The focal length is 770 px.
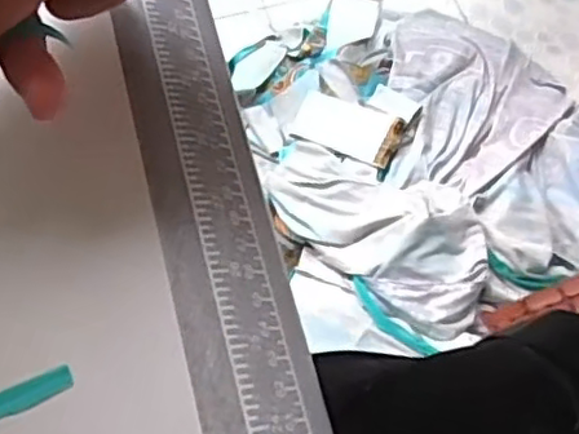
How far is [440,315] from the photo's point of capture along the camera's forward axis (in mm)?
937

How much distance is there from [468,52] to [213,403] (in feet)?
3.18

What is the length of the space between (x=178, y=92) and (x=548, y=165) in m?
0.86

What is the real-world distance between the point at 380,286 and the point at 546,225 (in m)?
0.24

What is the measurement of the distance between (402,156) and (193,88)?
727 mm

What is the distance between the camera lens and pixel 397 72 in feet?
3.53

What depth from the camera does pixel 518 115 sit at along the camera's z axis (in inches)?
42.06

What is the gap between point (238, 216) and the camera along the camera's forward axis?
0.900 feet

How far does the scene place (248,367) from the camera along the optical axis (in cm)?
24.9

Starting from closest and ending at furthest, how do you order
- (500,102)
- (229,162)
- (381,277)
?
(229,162)
(381,277)
(500,102)

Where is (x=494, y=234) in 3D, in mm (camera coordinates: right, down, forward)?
(252, 19, 979)

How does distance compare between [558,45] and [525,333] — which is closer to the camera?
[525,333]

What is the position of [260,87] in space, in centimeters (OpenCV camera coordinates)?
(-4.0, -18.1, 106.4)

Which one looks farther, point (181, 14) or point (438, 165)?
point (438, 165)

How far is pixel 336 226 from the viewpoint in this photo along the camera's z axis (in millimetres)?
968

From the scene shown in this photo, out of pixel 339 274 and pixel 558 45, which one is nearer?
pixel 339 274

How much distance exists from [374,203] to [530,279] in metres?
0.21

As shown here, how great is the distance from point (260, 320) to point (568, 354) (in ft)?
0.84

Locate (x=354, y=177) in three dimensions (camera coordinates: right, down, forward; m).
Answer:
(0.082, -0.051, 0.984)

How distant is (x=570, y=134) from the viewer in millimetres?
1066

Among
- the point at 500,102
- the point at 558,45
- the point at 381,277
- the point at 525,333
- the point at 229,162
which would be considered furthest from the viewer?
the point at 558,45

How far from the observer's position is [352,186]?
0.98m

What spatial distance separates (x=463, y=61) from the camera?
1100 millimetres
